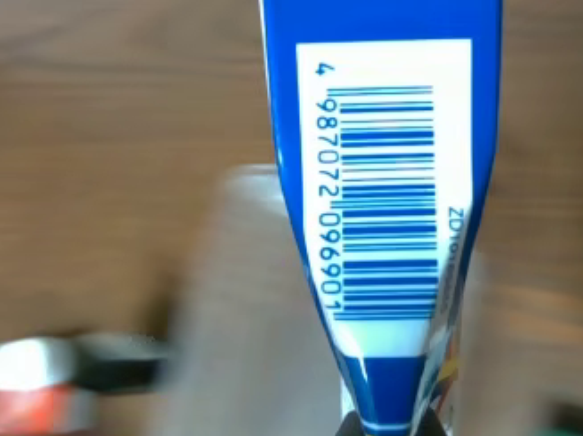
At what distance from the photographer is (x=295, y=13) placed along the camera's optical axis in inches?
2.91

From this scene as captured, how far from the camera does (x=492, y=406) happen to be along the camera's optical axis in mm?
321

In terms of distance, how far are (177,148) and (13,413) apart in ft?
0.829

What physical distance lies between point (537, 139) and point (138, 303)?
1.117 ft

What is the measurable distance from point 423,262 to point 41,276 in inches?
22.20

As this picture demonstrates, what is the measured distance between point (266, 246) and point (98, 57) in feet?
0.973

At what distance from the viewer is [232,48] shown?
20.14 inches

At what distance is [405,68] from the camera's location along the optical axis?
71 mm

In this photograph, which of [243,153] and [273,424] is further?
[243,153]

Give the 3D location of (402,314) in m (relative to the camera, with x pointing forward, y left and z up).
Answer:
(0.072, -0.014, -0.012)

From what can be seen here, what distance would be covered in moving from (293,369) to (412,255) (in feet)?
1.136

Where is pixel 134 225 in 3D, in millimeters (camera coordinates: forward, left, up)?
(526, 131, -7)

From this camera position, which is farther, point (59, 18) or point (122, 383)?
point (59, 18)

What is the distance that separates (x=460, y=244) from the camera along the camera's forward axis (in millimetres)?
71

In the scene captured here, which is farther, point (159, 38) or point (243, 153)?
point (159, 38)

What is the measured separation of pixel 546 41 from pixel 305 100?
0.340 meters

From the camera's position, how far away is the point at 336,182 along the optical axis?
7.4cm

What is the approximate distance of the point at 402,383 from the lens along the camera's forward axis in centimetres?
7.2

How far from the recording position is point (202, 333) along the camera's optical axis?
45.7 centimetres

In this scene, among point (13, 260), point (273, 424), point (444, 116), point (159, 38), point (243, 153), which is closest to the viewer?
point (444, 116)

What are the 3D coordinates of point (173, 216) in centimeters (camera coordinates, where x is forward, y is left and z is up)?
(50.2, 9.4, 0.1)

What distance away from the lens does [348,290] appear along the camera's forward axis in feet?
0.242

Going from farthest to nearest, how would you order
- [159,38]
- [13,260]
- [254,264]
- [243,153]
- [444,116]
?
1. [13,260]
2. [159,38]
3. [243,153]
4. [254,264]
5. [444,116]
